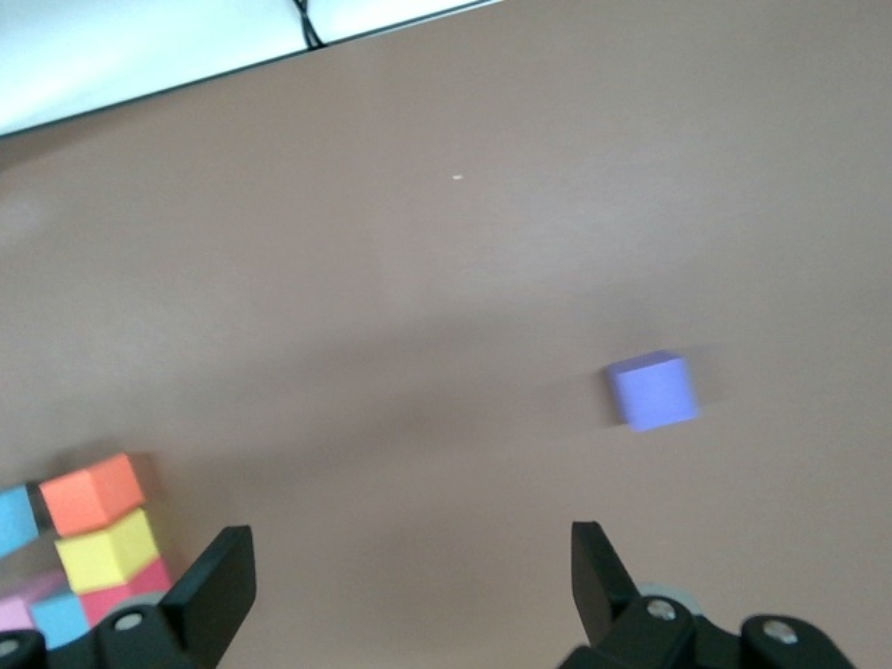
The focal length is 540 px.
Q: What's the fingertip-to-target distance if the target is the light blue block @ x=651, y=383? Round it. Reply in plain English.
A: The gap from the gripper tips to the light blue block @ x=651, y=383 is around 41 cm.
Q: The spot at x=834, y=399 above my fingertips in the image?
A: Yes.
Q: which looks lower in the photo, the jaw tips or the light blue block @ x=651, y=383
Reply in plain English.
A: In the photo, the jaw tips appear lower than the light blue block @ x=651, y=383.
